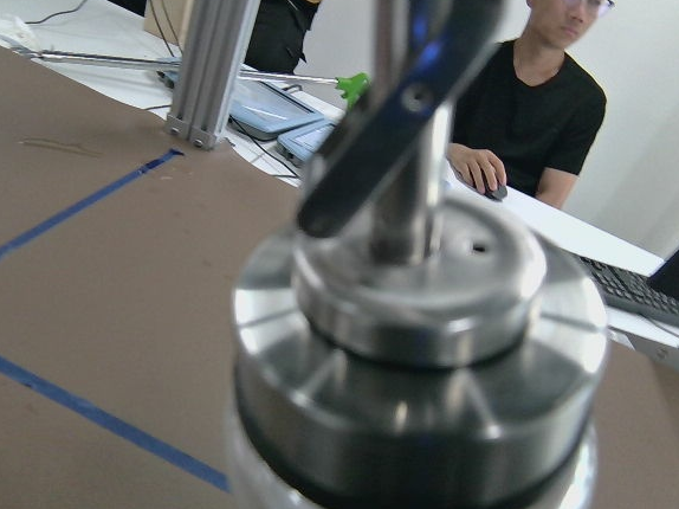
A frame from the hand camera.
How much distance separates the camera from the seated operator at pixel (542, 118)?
1.425m
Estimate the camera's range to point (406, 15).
0.103m
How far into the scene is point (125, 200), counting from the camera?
0.528m
